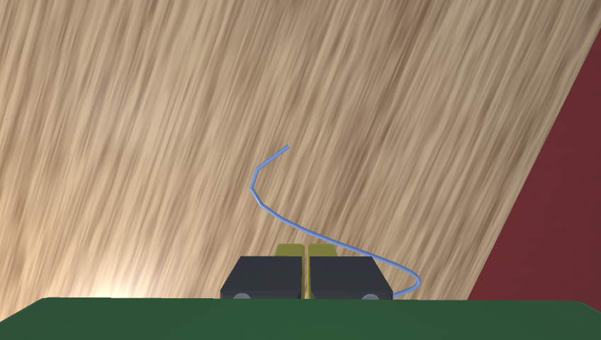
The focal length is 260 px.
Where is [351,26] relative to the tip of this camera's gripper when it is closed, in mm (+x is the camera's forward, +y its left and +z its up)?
(106, -43, 172)

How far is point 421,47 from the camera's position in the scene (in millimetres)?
230

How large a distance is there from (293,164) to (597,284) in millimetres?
1739

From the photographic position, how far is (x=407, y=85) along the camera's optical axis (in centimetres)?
23.4

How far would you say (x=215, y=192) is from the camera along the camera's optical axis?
0.801 feet

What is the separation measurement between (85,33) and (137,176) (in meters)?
0.134

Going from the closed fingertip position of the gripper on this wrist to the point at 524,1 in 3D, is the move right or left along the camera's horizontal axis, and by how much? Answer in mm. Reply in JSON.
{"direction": "right", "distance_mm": 195}

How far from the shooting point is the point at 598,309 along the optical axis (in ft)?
3.888

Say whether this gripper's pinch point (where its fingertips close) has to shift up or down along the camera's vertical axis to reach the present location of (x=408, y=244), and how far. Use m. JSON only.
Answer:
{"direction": "down", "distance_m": 0.029}

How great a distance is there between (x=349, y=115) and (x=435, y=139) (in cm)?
8.4

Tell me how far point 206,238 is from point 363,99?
199mm

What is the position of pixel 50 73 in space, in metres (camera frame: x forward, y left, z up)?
(0.233, 0.228, 0.088)

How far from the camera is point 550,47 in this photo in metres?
0.230

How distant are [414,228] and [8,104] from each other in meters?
0.397

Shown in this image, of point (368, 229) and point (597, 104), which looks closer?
point (368, 229)

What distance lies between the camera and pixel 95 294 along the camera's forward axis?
255 mm

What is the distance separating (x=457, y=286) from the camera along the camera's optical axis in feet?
0.830

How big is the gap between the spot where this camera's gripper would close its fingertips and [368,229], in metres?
0.140

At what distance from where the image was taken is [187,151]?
0.788 ft

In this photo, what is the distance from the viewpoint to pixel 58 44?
231 millimetres

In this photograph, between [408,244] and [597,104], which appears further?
[597,104]

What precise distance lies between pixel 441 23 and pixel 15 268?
46.7 centimetres

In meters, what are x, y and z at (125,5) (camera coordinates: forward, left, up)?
(0.227, 0.156, 0.146)

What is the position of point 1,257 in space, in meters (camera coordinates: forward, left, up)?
(0.251, 0.293, -0.086)

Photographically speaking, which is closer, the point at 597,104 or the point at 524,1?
the point at 524,1
